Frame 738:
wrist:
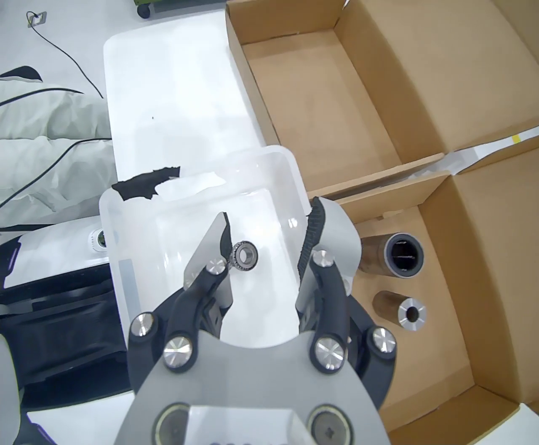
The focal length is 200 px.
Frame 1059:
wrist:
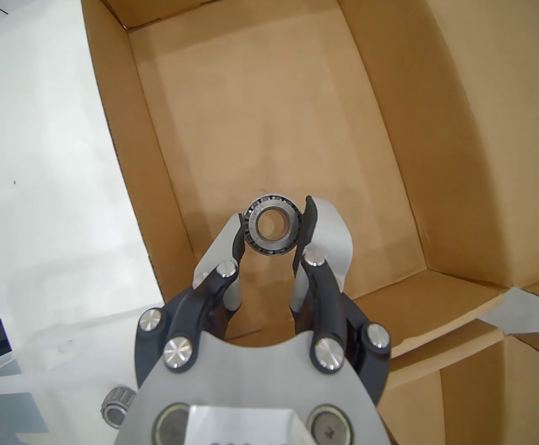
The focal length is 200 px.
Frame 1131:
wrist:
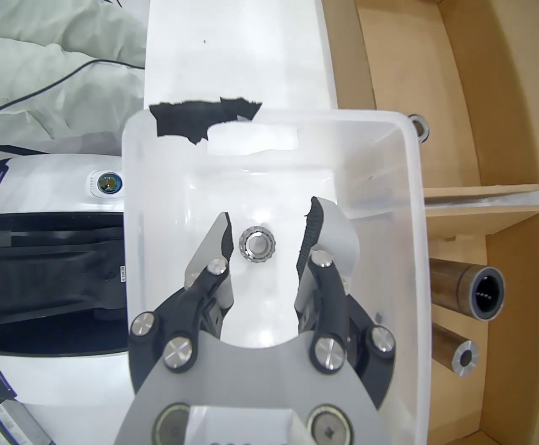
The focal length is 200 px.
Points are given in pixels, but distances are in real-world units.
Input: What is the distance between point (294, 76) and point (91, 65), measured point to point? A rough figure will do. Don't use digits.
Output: thirty-eight centimetres
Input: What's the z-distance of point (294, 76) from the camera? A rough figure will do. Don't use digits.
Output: twenty-four centimetres
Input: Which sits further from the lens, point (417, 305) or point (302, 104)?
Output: point (302, 104)
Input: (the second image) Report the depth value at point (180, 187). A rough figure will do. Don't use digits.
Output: eighteen centimetres
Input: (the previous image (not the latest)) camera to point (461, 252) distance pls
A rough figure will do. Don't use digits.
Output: fourteen centimetres
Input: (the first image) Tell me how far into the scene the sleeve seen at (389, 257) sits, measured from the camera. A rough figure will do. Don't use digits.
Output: twenty-one centimetres
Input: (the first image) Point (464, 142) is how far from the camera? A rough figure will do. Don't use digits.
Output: twenty-four centimetres
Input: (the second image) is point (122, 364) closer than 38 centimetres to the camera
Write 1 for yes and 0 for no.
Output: 1
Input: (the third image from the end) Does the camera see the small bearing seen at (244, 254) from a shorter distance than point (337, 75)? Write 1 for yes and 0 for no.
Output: 1
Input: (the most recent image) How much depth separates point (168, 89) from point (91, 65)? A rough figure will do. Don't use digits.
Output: eleven centimetres
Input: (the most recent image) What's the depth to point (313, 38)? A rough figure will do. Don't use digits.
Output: twenty-five centimetres
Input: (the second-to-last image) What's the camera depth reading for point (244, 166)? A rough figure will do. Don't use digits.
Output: eighteen centimetres
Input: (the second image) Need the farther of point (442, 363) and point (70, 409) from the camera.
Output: point (70, 409)
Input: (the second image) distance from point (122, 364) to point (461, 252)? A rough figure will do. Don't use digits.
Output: thirty-one centimetres
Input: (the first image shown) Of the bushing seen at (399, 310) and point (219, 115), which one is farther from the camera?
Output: point (219, 115)
